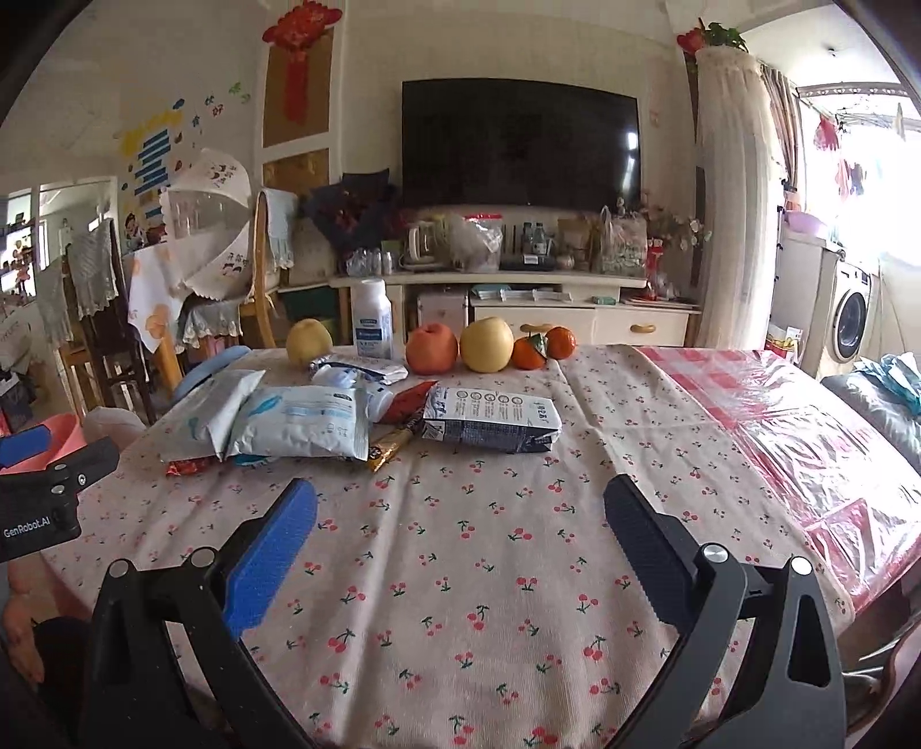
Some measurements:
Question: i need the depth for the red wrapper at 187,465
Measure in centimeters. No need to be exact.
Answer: 27 cm

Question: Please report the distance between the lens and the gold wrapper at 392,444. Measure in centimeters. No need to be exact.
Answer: 33 cm

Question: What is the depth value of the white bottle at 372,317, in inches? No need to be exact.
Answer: 19 in

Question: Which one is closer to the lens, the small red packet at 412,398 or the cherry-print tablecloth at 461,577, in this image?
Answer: the cherry-print tablecloth

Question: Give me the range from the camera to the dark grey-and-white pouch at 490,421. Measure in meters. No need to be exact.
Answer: 0.32 m

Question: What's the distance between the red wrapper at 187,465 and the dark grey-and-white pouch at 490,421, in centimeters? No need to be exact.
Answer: 31 cm

